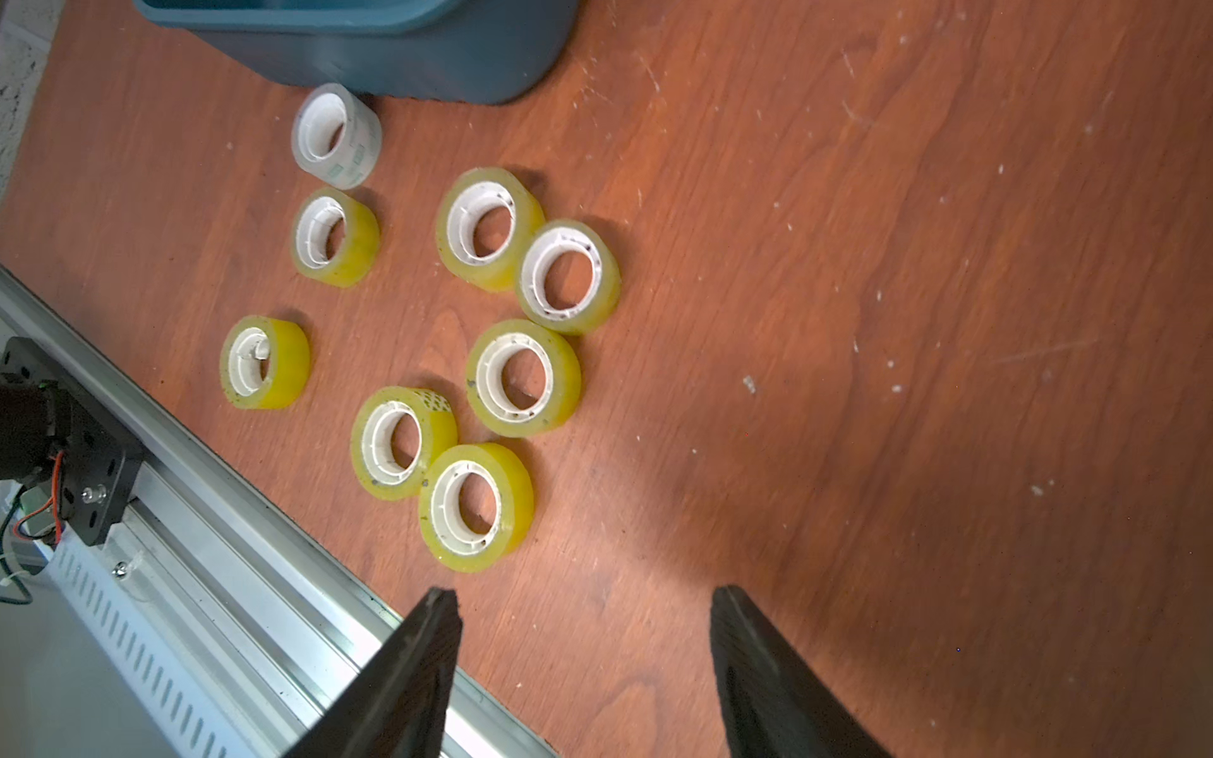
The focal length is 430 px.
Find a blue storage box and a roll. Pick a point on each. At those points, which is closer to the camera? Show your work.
Blue storage box: pixel (474, 51), depth ~ 17.1 cm
Roll: pixel (347, 151), depth ~ 22.2 cm
Depths: 17.1 < 22.2
Closer to the camera: blue storage box
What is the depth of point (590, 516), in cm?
17.4
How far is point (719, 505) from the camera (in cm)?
15.8
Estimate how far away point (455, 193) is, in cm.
19.0
